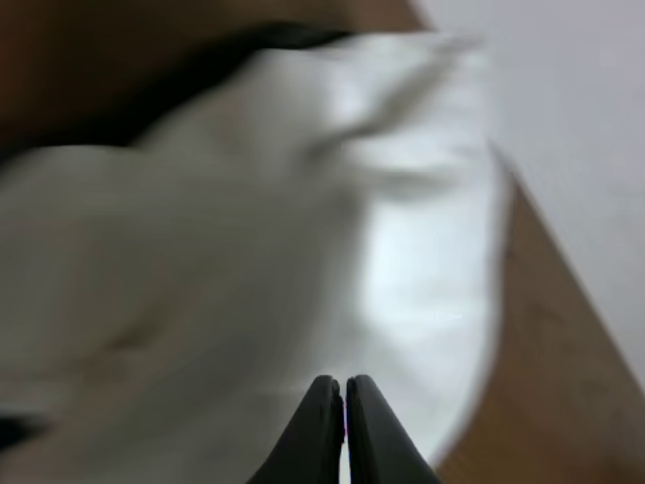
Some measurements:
Camera distance of the spot at (x=472, y=20) (millimeters)? Answer in a sentence.
The spot at (x=472, y=20) lies at roughly 367 mm from the camera.
Next, the distance between the spot at (x=14, y=145) and the spot at (x=613, y=102). I need it in millimeters. Answer in a sentence.
From the spot at (x=14, y=145) to the spot at (x=613, y=102) it is 422 mm.
What depth does the camera see the spot at (x=554, y=62) at (millimeters)? Answer in a sentence.
Looking through the camera, the spot at (x=554, y=62) is about 358 mm away.
Is the spot at (x=544, y=283) nearer the camera than the spot at (x=613, y=102) is?
no
How far off is the spot at (x=14, y=145) from whoever took this picture (millimeters)? Answer in a sentence.
From the lens, the spot at (x=14, y=145) is about 200 mm away.
I'd like to know which is nearer the camera: the spot at (x=307, y=23) or the spot at (x=558, y=295). Answer in a sentence.
Comparing the spot at (x=307, y=23) with the spot at (x=558, y=295), the nearer to the camera is the spot at (x=307, y=23).
